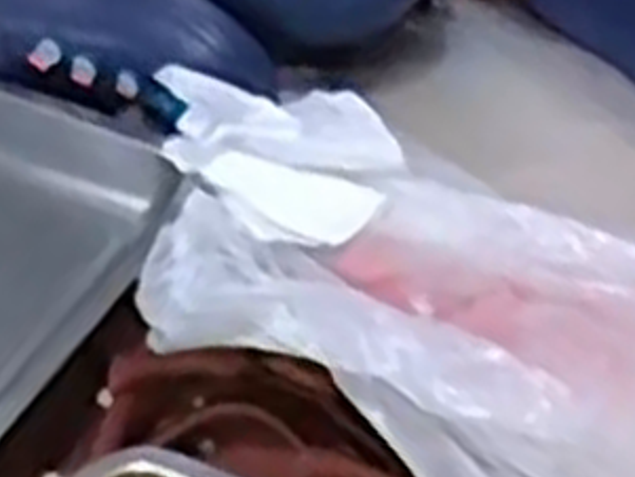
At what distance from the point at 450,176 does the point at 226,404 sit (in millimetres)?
182

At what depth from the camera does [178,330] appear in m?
0.83

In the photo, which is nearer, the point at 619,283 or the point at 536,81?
the point at 619,283

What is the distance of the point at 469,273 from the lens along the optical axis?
0.85 metres

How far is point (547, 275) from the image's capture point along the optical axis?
841mm

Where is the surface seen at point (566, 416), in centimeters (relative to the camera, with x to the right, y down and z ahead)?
(12.3, 8.8, 77.2)

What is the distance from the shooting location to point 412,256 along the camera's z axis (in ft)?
2.84

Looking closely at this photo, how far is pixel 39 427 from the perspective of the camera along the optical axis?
34.38 inches

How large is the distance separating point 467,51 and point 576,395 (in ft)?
0.96

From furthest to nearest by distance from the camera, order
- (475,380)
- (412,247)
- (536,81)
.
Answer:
1. (536,81)
2. (412,247)
3. (475,380)

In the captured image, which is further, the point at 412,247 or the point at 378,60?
the point at 378,60

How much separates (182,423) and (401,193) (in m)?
0.18

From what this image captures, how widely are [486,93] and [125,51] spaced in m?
0.22

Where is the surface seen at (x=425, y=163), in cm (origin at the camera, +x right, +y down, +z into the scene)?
(6.2, -4.3, 89.7)

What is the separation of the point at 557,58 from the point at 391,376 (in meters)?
0.30

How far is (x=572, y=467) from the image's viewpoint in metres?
0.77

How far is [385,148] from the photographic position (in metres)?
0.90

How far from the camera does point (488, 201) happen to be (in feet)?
2.88

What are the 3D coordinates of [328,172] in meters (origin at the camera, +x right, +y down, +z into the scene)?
(0.006, -0.038, 0.896)

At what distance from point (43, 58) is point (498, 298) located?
32.7cm

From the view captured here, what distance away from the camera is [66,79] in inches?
38.44

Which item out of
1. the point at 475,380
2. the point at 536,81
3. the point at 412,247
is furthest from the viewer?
the point at 536,81
